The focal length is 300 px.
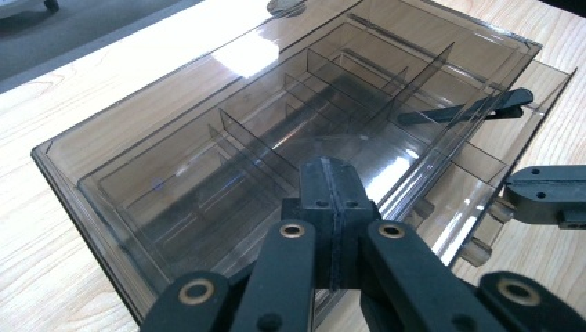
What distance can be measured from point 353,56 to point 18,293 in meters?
0.297

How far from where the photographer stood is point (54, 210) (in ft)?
0.731

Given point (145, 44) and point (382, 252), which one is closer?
point (382, 252)

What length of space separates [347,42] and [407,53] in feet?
0.174

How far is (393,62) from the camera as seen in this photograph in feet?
0.779

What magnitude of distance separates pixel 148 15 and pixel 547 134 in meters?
1.496

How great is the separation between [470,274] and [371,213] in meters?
0.167

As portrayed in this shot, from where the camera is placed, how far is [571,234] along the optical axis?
21.7cm

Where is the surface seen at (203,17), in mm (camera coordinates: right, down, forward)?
(-108, -179, 358)

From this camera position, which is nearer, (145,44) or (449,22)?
(449,22)

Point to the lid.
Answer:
(208, 104)

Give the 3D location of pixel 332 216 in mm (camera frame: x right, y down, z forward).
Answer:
(10, 14, 81)

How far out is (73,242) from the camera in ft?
0.688

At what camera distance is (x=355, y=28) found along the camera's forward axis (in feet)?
0.791

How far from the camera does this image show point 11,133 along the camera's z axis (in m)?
0.262

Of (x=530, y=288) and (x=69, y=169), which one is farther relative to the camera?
(x=69, y=169)

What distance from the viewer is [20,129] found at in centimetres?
26.4

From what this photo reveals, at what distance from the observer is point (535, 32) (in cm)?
35.4
